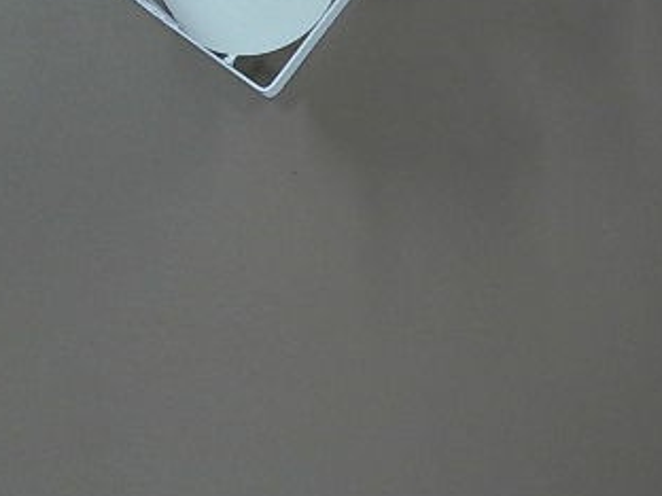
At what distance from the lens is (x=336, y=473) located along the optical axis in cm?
47.5

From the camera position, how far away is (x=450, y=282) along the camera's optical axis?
473 mm

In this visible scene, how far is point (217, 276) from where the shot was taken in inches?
19.24

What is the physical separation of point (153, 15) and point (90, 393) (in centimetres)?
18.6

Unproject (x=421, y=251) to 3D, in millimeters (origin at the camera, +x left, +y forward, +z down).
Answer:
(-43, 476, 2)

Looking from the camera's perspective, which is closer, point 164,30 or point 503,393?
point 503,393

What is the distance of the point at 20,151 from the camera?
0.506 meters

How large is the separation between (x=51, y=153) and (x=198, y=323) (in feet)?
0.367

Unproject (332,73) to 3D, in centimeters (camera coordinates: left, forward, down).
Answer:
(0.0, 48.7, -8.7)

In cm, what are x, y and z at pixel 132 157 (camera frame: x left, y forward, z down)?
(9.7, 49.8, -4.5)

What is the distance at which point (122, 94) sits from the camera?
501 mm

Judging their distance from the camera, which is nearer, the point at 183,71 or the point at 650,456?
the point at 650,456

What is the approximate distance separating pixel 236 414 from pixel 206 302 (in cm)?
5.5

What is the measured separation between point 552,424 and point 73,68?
0.292 metres

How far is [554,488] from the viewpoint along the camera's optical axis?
460 mm

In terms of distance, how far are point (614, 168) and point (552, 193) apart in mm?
32

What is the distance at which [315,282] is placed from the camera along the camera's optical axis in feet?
1.581

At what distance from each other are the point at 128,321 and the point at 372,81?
0.165m

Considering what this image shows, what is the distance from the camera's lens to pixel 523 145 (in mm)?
472

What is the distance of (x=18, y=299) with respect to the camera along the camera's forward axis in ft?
1.645
